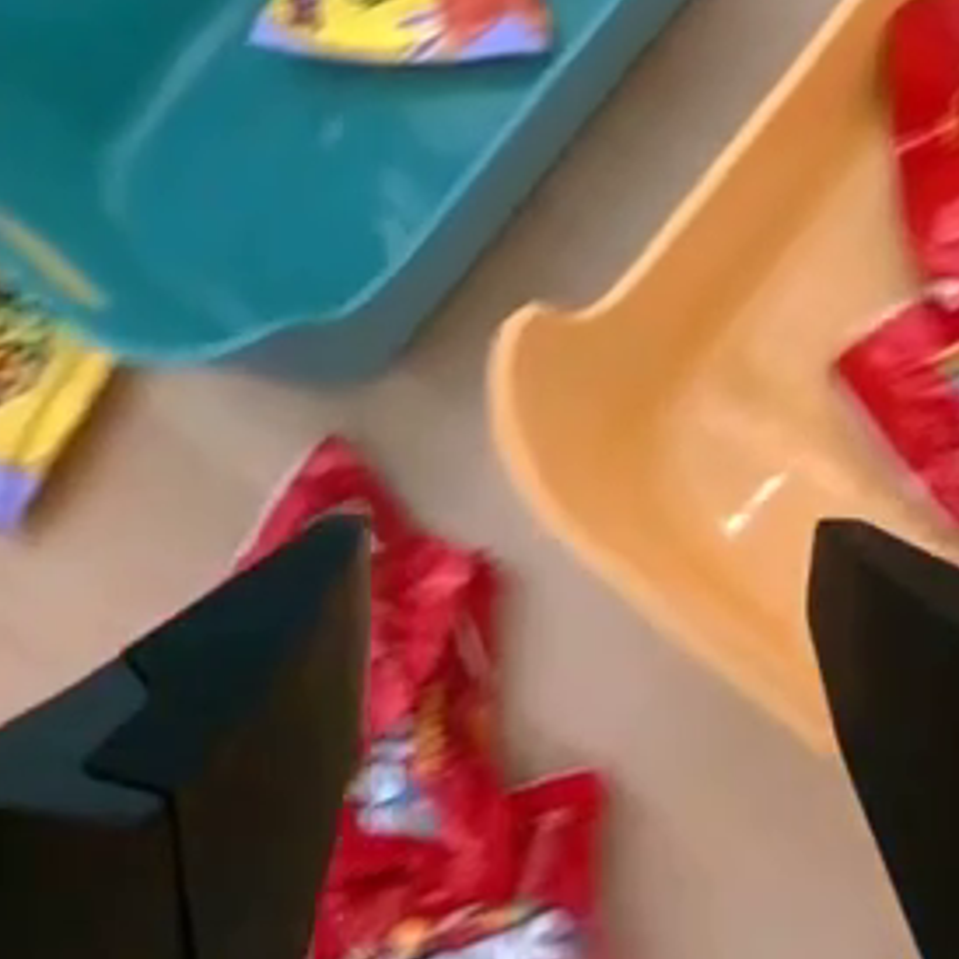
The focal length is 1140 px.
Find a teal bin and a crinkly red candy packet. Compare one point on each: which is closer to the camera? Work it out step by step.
Teal bin: pixel (239, 201), depth ≈ 31.6 cm
Crinkly red candy packet: pixel (425, 838), depth ≈ 24.2 cm
Depths: 24.2 < 31.6
Closer: crinkly red candy packet
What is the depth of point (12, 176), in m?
0.288
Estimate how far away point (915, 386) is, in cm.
24.3
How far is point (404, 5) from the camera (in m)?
0.304
